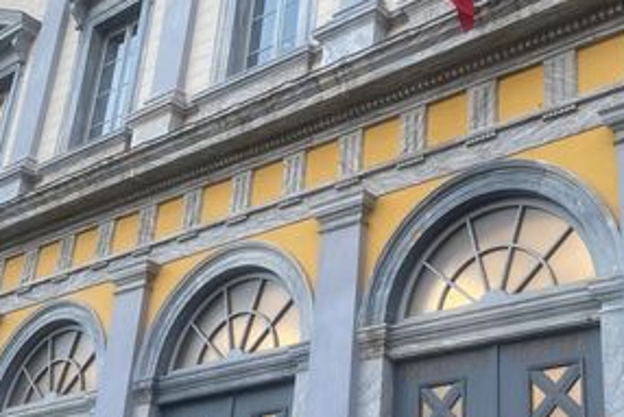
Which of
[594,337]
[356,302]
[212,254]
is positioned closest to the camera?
[594,337]

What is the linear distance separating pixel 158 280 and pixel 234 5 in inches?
121

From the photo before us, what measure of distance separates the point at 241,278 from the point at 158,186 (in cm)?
161

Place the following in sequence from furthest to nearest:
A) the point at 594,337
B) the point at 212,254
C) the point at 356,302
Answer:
the point at 212,254 → the point at 356,302 → the point at 594,337

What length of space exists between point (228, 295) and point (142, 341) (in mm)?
962

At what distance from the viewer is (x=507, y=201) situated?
7.15 meters

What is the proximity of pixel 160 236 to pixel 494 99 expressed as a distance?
384cm

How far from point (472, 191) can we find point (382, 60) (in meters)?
1.47

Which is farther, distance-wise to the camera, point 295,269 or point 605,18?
point 295,269

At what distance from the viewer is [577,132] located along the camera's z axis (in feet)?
22.2

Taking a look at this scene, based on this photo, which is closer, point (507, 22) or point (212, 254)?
point (507, 22)

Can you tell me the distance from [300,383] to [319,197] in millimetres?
1612

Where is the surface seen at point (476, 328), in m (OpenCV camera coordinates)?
(1.17, 0.85, 6.86)

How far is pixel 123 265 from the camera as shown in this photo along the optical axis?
391 inches

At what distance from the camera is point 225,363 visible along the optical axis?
854 cm

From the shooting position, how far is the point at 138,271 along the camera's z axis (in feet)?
31.3

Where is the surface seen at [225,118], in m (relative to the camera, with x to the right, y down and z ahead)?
(-0.78, -0.82, 9.19)

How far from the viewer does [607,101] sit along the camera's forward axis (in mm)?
6674

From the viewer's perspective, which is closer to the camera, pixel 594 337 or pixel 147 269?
pixel 594 337

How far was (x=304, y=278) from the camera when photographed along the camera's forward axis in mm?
8133

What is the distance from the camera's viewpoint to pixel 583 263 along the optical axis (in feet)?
21.5

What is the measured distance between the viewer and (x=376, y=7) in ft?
28.3

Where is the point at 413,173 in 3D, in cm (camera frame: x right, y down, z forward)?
(81, -27, 775)
